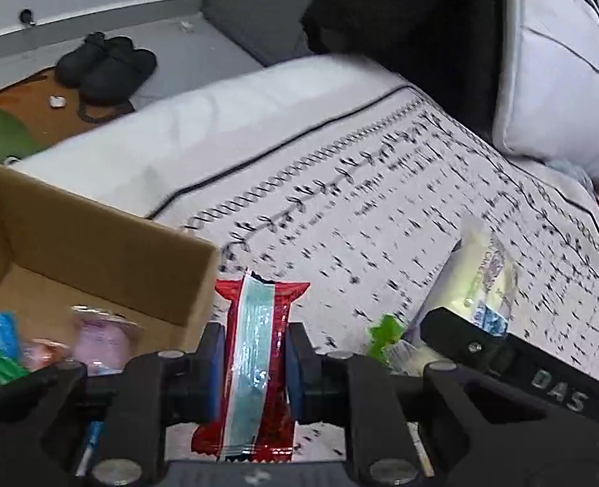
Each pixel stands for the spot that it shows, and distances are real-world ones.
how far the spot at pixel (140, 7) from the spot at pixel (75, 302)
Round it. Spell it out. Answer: one hundred thirty-three centimetres
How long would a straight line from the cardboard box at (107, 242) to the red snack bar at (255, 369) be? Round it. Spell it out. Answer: seventeen centimetres
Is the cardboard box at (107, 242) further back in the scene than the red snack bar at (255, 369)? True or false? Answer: true
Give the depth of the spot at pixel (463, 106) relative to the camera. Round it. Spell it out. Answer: fifty-seven centimetres
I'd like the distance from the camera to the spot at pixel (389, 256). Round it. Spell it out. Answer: forty-one centimetres
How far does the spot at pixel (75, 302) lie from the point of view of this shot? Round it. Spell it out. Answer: thirty centimetres
